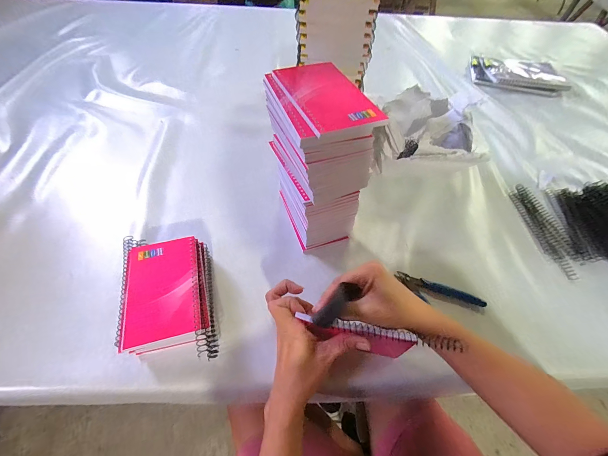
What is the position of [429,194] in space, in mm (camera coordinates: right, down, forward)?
(245, -66, 527)

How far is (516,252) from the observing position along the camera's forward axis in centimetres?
44.5

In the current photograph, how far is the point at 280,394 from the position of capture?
28.4 cm

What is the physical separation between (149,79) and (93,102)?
16.1 centimetres

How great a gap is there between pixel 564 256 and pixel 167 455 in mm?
1196

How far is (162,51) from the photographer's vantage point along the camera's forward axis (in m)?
0.823

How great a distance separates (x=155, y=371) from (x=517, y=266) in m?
0.538

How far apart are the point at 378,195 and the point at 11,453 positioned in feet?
4.353

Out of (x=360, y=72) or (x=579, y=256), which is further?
(x=579, y=256)

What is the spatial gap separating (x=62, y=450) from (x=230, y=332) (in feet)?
3.273

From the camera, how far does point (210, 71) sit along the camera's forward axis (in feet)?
2.460

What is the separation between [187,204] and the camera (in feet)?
1.583

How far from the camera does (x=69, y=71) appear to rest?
696 millimetres

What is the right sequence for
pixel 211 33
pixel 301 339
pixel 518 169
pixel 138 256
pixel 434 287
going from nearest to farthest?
pixel 301 339
pixel 138 256
pixel 434 287
pixel 518 169
pixel 211 33

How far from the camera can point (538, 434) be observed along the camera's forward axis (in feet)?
0.850

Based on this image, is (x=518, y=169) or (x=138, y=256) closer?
(x=138, y=256)

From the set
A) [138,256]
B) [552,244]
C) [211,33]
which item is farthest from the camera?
[211,33]

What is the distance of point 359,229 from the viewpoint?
0.459 meters

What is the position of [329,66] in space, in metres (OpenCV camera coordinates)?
(0.032, -0.202, 0.338)

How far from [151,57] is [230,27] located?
0.876ft

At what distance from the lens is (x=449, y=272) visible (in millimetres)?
424

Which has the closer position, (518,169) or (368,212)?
(368,212)

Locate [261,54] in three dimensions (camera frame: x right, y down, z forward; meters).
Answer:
(-0.120, -0.486, 0.757)
